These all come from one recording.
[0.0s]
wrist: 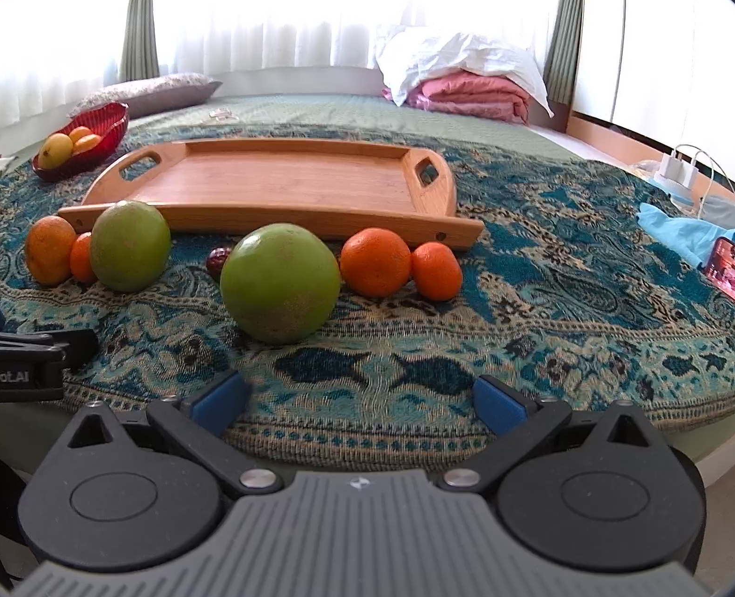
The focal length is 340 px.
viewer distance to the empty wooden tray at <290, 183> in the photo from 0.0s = 0.335 m.
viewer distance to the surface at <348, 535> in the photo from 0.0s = 0.044 m.
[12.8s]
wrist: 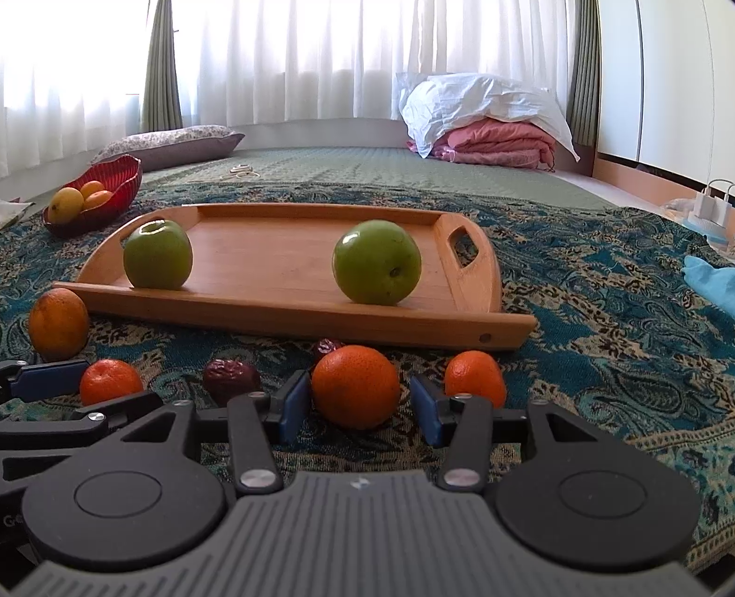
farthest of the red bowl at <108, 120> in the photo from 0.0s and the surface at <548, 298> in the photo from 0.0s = The red bowl at <108, 120> in the photo from 0.0s.
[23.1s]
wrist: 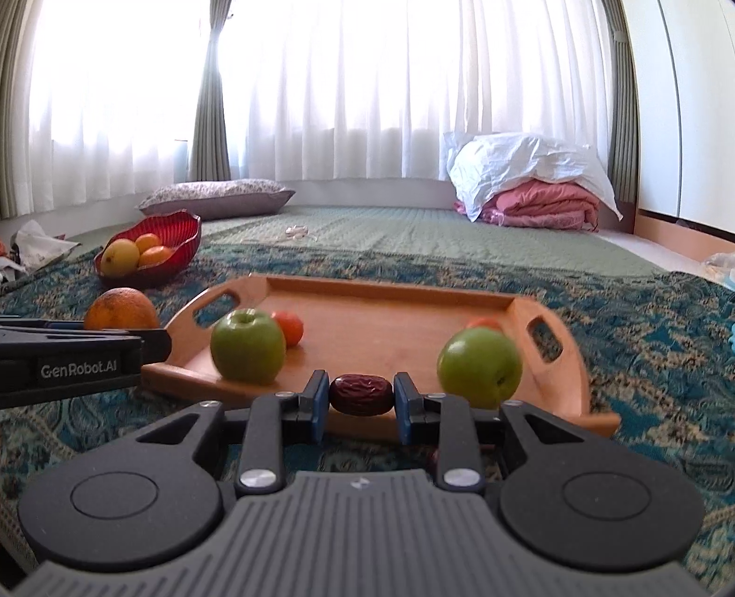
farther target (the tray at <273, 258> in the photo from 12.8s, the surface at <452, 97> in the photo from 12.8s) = The surface at <452, 97> in the photo from 12.8s.
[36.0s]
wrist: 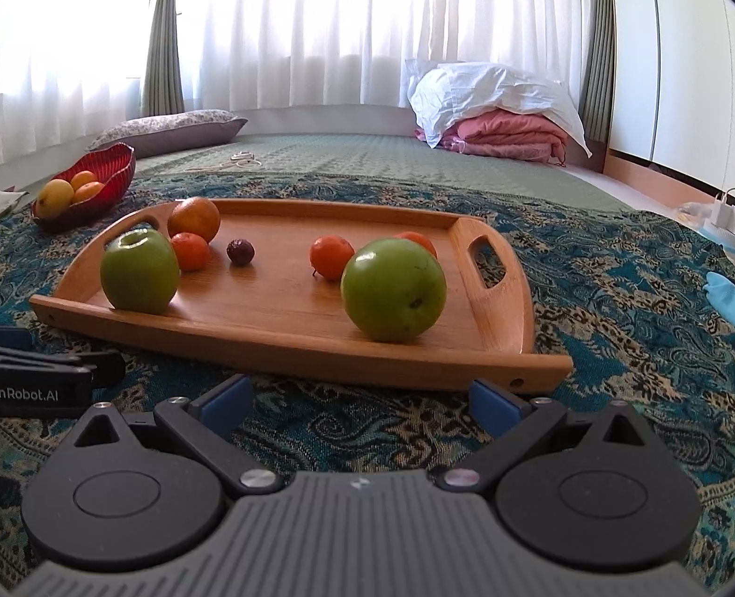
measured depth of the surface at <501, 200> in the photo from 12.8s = 0.646 m.
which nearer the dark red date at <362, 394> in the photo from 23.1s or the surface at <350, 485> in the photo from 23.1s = The surface at <350, 485> in the photo from 23.1s.
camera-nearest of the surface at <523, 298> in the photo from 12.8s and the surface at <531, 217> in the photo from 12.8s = The surface at <523, 298> in the photo from 12.8s.
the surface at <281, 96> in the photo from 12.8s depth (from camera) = 1.513 m.
